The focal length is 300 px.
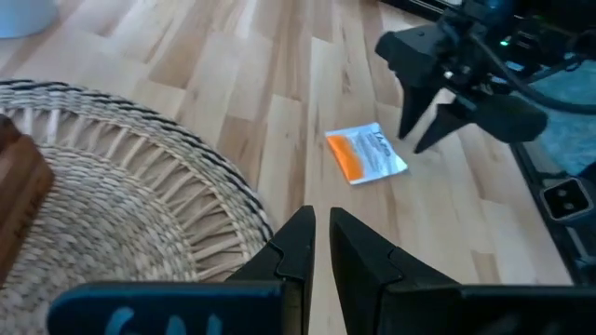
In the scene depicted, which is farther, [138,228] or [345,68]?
[345,68]

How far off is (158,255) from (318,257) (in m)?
0.121

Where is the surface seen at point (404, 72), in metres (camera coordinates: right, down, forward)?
(0.091, -0.086, 0.262)

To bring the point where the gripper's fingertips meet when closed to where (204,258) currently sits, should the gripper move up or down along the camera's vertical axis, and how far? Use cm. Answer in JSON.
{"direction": "down", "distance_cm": 4.5}

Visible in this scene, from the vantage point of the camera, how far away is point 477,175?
379 millimetres

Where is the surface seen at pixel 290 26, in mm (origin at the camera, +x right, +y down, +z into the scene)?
(-14, -205, 429)

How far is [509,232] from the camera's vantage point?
341 mm

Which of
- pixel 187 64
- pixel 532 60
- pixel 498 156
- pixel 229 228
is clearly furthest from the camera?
pixel 498 156

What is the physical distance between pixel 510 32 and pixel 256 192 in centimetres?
25.4

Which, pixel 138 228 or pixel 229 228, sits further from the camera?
pixel 229 228

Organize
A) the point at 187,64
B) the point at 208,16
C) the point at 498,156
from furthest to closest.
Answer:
the point at 498,156 > the point at 208,16 > the point at 187,64

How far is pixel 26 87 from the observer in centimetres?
24.5

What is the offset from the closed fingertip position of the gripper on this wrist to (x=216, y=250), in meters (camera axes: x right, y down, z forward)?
(-0.072, 0.041, 0.115)

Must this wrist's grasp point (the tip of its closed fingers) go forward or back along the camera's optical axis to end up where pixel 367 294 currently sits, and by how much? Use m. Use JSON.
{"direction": "back", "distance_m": 0.041}

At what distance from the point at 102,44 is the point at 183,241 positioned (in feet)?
0.746

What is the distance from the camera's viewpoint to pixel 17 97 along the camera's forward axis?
239mm

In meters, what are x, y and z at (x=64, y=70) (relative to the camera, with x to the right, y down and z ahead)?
(-0.213, -0.091, 0.270)

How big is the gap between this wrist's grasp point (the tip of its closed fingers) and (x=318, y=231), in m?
0.158

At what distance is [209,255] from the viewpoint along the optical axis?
0.723 feet

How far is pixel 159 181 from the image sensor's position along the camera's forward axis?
239 millimetres

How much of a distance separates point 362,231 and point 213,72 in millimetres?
296

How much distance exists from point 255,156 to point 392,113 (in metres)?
0.202

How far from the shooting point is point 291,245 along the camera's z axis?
0.242ft

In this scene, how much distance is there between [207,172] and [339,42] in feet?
0.998

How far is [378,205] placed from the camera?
30.1 centimetres

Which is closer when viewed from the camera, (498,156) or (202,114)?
(202,114)

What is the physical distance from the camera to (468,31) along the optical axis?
254mm
